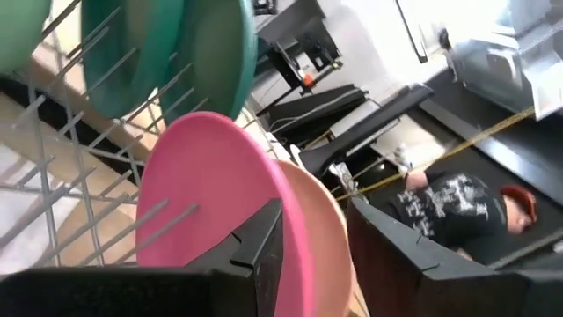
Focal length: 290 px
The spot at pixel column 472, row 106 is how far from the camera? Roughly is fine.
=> 3.7 m.
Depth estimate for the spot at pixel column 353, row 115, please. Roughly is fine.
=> 4.7 m.
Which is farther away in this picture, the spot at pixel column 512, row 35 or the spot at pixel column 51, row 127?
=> The spot at pixel column 512, row 35.
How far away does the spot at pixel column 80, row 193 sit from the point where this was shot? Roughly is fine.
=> 0.3 m.
